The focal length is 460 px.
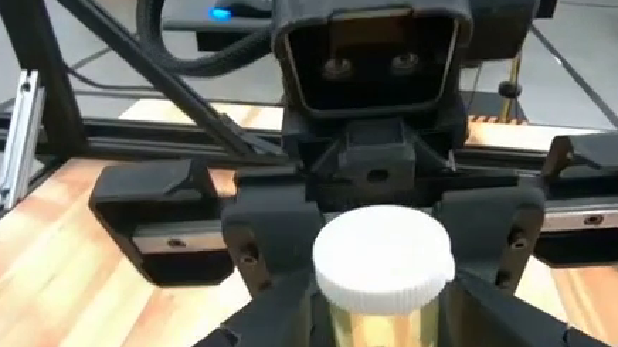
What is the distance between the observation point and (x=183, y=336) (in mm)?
347

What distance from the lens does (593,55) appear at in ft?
11.550

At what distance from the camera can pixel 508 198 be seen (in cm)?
12.1

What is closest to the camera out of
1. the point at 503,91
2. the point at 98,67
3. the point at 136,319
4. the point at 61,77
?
the point at 136,319

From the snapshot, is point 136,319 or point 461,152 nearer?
point 136,319

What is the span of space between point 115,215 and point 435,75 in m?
0.109

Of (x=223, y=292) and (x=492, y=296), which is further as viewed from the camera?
(x=223, y=292)

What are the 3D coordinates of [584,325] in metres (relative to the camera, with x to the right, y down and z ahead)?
(0.222, 0.121, 0.343)

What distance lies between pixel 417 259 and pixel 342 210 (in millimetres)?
73

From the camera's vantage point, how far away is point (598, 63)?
3394 millimetres

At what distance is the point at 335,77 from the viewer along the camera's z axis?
5.15 inches

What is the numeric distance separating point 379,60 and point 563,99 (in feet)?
10.397

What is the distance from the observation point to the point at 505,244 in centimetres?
12.5

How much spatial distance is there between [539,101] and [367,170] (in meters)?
3.068

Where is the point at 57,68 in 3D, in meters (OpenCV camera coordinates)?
(-0.275, -0.114, 0.532)

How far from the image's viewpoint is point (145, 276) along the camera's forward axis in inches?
6.82

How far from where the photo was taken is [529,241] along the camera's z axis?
0.426 ft

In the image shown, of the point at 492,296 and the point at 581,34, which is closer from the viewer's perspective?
the point at 492,296

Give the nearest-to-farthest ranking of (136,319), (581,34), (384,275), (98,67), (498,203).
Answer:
1. (384,275)
2. (498,203)
3. (136,319)
4. (98,67)
5. (581,34)

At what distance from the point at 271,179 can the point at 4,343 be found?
0.320 meters

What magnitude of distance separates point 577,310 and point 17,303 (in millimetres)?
460

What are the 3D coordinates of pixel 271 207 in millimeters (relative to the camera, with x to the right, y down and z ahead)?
(-10, 10, 128)

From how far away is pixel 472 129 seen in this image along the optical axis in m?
0.633
